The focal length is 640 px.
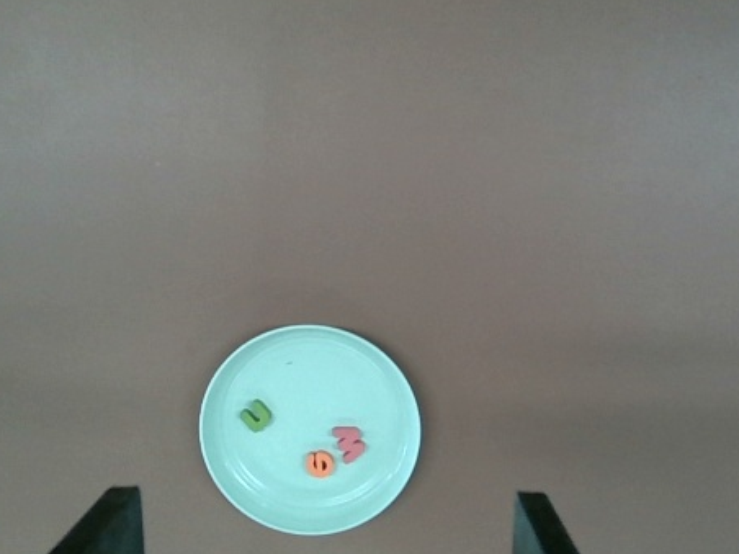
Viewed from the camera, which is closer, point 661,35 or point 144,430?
point 661,35

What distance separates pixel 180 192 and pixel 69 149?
0.106m

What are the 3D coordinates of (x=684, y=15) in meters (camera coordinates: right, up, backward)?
(0.268, 0.223, -0.532)

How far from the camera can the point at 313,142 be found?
55.4cm

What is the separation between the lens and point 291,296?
573 millimetres

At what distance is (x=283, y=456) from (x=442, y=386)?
161 mm

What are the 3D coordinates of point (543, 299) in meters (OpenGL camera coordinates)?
(0.157, -0.021, -0.568)

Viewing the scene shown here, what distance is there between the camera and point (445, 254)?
1.852 feet

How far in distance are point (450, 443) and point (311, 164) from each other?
0.286 m

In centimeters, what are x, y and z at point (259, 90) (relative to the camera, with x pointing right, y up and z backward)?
(-9.6, 16.2, -54.9)

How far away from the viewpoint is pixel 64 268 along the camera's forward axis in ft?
1.888

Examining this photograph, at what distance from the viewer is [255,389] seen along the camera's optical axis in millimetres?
580

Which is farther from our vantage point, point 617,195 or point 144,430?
point 144,430

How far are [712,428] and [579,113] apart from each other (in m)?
0.316

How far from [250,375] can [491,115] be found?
315 millimetres

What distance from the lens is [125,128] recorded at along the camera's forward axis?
0.557 metres

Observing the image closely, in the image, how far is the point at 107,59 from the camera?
0.549 meters

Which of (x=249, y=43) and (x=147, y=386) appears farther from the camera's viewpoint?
(x=147, y=386)

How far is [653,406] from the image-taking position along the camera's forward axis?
1.900 feet

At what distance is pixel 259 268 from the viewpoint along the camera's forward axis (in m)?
0.570

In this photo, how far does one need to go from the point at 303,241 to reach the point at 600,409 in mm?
313
